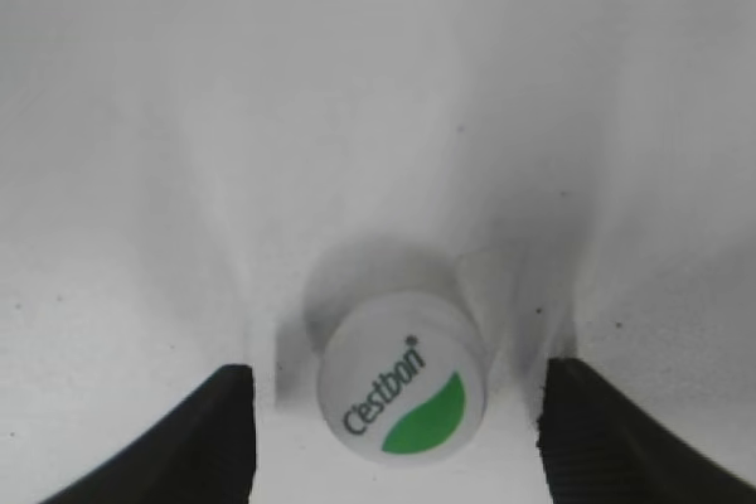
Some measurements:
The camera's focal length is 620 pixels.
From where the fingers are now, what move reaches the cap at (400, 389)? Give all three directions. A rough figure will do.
left: 0 centimeters, up: 1 centimeter, back: 1 centimeter
